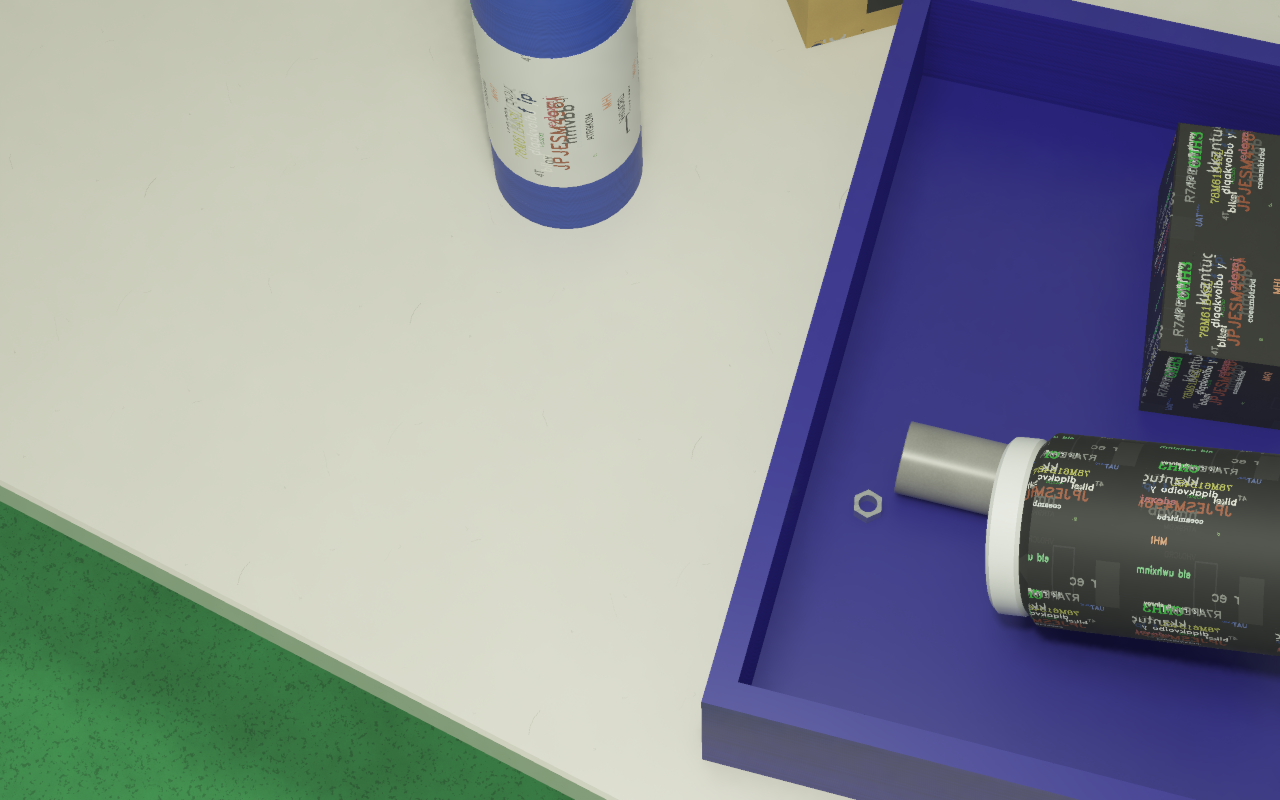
* **the surface at x=55, y=625 behind the surface at x=1083, y=577 (depth):** 3 ft
* **nearest pick (the surface at x=60, y=266, the jar near x=1138, y=540):** the jar near x=1138, y=540
* **distance camera to the nut near x=871, y=498:** 4 ft
* **estimated 3D distance, the surface at x=55, y=625 to the jar near x=1138, y=540:** 4 ft
* **the surface at x=991, y=57 distance to camera:** 4 ft
* **the surface at x=1083, y=577–the surface at x=225, y=54 distance:** 2 ft
* **viewer distance to the surface at x=688, y=406:** 4 ft
